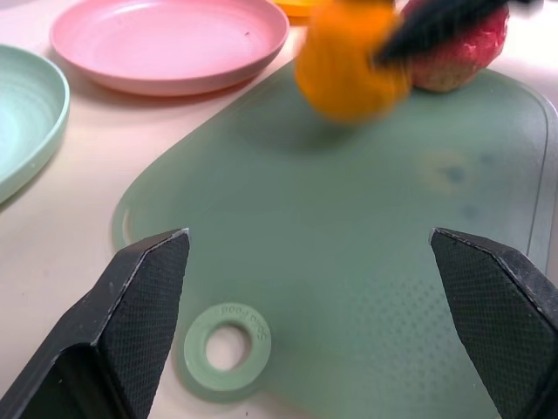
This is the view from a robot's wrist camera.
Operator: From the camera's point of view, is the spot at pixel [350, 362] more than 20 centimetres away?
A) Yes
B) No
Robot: B)
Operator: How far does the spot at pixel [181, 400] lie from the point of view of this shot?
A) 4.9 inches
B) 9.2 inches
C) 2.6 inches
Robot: A)
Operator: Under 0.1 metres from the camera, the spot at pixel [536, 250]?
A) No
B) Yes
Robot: A)
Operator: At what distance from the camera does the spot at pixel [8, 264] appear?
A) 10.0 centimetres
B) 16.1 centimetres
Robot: B)
